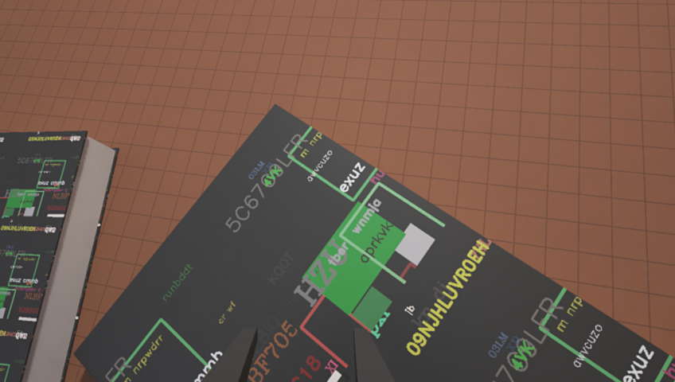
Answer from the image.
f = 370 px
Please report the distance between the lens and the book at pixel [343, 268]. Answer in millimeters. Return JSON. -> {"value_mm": 174}
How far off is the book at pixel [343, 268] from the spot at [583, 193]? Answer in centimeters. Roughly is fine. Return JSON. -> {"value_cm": 12}
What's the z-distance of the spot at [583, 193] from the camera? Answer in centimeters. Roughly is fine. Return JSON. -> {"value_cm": 18}
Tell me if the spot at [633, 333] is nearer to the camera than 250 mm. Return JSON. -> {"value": true}
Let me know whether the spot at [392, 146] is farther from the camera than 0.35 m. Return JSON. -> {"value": false}
